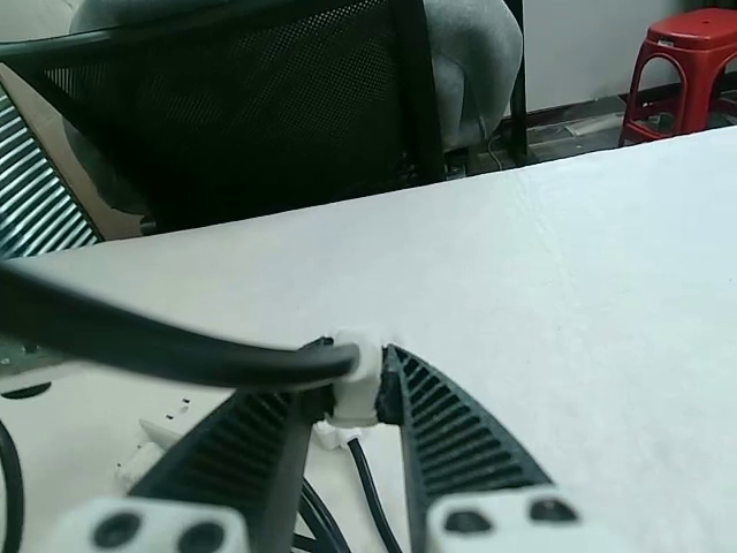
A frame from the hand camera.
Query: distance from camera to pixel (362, 451)? Measure in mm. Format: JSON
Result: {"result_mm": 250}
Query: What's the camera's distance to pixel (107, 256)? Measure in mm. Format: JSON
Result: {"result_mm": 454}
Query: does the camera sit more than 51 millimeters from pixel (499, 453)
Format: JSON
Result: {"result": true}
Query: What distance is pixel (378, 70) from the camera at? Measure in mm. Format: JSON
Result: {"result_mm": 543}
Query: Checking: how far is pixel (661, 240) from my camera right now? Measure in mm. Format: JSON
Result: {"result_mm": 333}
Query: What's the distance between pixel (499, 453) and pixel (378, 70)? Measure in mm. Format: JSON
Result: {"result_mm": 515}
Query: Which is the closer of the two, pixel (567, 380) or pixel (532, 250)? Format: JSON
Result: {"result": "pixel (567, 380)"}
